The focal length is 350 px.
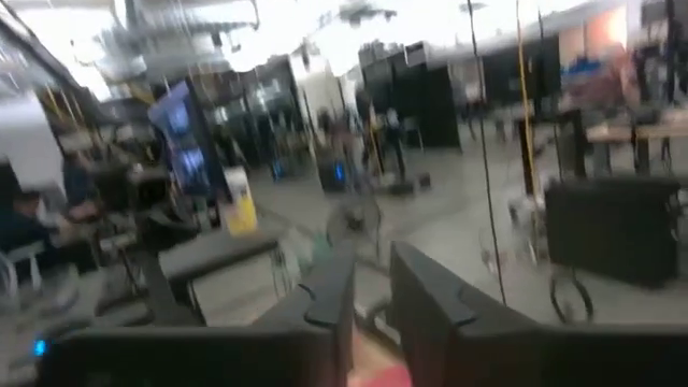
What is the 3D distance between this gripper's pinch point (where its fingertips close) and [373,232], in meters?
3.296

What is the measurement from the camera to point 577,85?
265.1 cm

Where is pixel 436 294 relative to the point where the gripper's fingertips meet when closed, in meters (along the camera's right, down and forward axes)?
(0.009, 0.001, -0.039)

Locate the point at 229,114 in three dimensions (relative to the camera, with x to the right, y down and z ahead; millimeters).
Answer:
(-1548, -1127, 4813)

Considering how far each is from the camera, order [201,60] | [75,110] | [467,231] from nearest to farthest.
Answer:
[467,231], [75,110], [201,60]

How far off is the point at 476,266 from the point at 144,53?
4359 millimetres

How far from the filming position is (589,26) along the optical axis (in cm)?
313.7

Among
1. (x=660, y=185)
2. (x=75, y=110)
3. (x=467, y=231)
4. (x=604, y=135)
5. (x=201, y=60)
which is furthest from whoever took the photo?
(x=201, y=60)

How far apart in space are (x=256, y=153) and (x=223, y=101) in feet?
2.765

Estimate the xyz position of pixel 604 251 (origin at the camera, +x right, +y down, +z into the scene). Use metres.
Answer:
(1.596, 0.334, 2.091)

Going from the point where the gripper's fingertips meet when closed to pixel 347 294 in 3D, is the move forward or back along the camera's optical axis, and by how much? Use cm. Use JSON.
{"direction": "back", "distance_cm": 3.8}

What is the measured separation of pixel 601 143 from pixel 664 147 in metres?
0.321

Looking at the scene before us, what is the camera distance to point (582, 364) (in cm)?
3.6

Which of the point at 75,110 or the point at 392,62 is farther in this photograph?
the point at 392,62

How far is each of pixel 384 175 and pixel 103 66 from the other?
12.275 feet

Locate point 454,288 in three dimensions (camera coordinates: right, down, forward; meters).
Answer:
(0.024, 0.019, 0.073)

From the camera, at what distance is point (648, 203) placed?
1.875 metres

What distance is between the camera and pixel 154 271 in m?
0.776

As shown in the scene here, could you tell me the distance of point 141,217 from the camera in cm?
47.3

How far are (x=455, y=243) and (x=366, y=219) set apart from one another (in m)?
0.793

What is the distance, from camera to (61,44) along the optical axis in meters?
3.734

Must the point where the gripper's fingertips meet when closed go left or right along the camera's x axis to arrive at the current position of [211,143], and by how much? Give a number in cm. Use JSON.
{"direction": "left", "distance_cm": 38.8}

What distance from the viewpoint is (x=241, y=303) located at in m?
2.765

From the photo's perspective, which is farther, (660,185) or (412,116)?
(412,116)

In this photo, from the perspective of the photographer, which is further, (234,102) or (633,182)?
(234,102)

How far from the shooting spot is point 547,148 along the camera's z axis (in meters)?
3.386

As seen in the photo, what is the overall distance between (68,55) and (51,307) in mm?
3942
